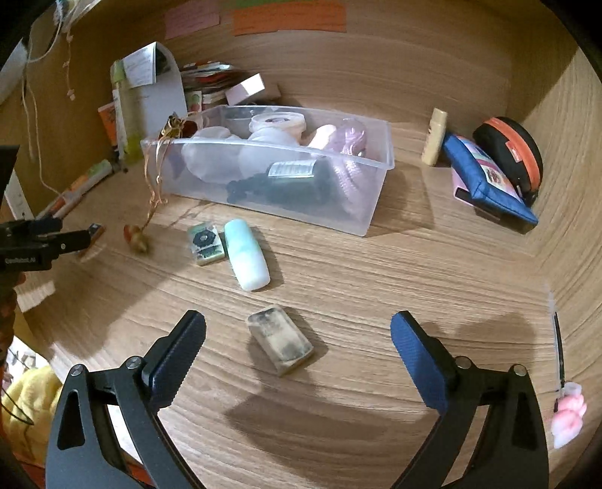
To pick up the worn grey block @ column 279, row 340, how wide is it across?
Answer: 24 millimeters
